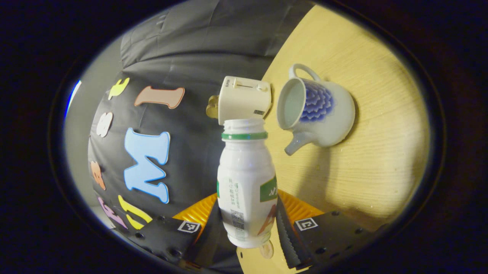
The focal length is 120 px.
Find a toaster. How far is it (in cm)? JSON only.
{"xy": [244, 99], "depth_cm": 31.7}
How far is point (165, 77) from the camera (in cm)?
55.8
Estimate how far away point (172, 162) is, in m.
0.462
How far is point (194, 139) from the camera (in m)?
0.506
